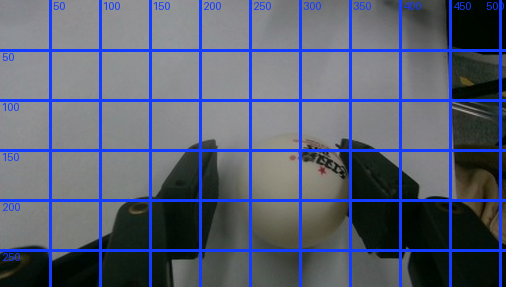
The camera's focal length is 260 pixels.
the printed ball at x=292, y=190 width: 0.035 m
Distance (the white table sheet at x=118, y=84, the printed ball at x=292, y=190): 0.117 m
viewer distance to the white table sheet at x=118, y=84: 0.140 m
